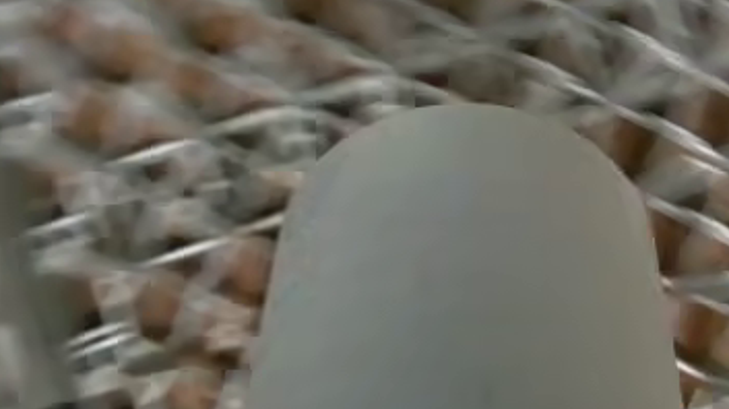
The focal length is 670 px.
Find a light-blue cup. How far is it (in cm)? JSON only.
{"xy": [459, 279], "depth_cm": 8.2}
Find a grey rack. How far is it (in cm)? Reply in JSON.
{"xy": [98, 176], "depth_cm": 34.7}
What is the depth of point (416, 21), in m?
0.363
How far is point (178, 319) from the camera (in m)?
0.351
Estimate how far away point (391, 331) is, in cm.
8.0
